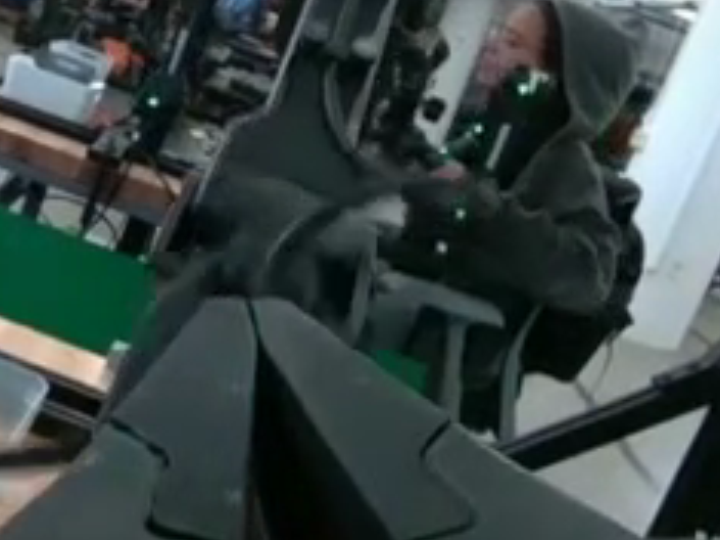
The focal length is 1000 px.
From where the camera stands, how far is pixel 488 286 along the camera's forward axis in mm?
1899

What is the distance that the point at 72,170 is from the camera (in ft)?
5.547

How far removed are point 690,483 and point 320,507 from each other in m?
0.736

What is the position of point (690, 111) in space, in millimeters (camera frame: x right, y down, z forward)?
(1509, -752, 4964)

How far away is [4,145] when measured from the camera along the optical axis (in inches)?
65.61

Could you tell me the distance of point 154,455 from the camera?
0.226 feet

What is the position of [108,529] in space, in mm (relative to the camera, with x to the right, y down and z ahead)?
(-15, 16, 59)

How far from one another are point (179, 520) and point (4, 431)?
675 mm

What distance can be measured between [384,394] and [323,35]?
375 mm

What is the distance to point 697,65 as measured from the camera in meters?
4.950

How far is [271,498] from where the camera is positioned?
9.3 cm

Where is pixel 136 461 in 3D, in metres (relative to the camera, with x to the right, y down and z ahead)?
(-0.016, 0.013, 0.068)

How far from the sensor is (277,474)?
91mm

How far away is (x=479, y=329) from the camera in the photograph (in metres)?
1.904

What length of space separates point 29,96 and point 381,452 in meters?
1.966

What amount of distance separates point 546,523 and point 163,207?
1705 millimetres

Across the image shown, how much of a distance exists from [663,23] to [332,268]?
207.53 inches

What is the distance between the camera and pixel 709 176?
497.2 cm
